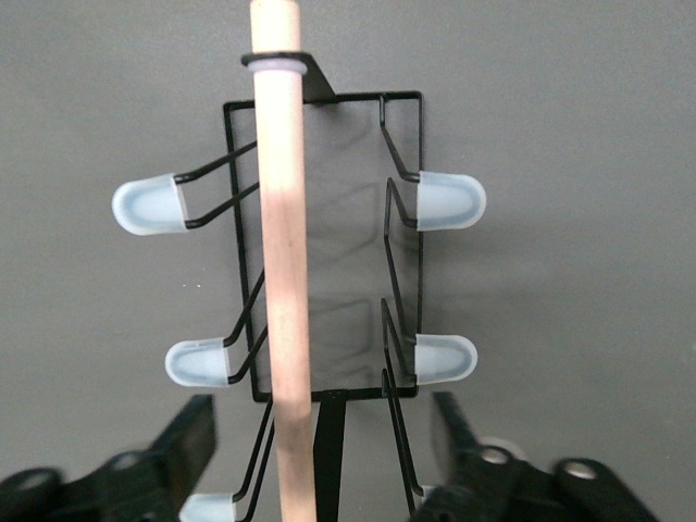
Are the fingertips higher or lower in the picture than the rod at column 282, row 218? Lower.
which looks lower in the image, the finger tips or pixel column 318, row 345 The finger tips.
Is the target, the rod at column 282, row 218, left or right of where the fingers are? Left.
